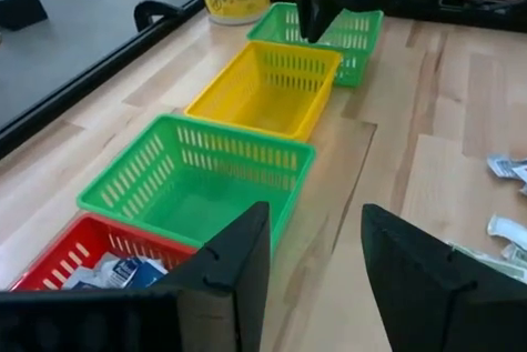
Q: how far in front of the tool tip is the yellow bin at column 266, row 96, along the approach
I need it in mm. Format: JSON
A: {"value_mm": 338}
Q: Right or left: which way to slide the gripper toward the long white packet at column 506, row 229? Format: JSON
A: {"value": "right"}
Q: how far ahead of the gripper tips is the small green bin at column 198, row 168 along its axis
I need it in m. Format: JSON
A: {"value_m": 0.226}
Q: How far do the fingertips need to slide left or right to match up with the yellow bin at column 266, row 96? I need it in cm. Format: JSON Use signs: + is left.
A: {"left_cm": 3.5}
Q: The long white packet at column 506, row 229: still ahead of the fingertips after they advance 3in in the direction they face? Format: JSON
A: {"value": true}
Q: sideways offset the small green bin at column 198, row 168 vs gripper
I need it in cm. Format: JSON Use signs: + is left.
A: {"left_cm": 9.6}
